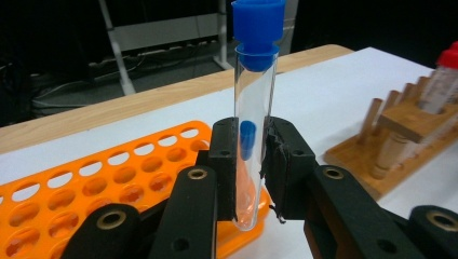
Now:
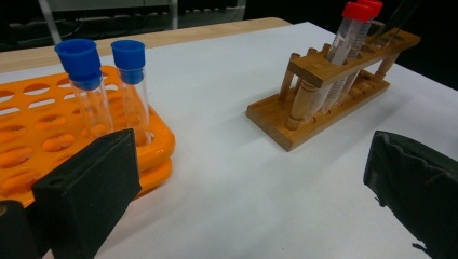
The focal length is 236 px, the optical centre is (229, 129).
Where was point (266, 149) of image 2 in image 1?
hidden
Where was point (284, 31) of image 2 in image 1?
[347, 61]
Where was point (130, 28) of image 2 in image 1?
[183, 58]
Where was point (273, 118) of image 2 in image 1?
[355, 164]
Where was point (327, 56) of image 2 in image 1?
[419, 104]
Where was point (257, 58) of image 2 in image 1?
[324, 94]
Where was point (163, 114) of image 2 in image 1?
hidden
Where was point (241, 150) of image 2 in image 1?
hidden
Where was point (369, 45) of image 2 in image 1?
out of view
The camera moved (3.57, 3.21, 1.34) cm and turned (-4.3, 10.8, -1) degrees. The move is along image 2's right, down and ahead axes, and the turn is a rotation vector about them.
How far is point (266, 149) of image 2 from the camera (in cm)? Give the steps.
Match in image 1: hidden, so can't triangulate
Depth by eye ≈ 23.9 cm
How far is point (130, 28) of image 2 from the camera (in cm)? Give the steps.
Match in image 1: (183, 58)
Lens distortion: small
Without the rotation = (183, 58) rotated by (4.3, -10.8, 1) degrees = (134, 32)
Parallax in x = 134 − 130 = 4 px, too small to triangulate
Depth by eye ≈ 183.6 cm
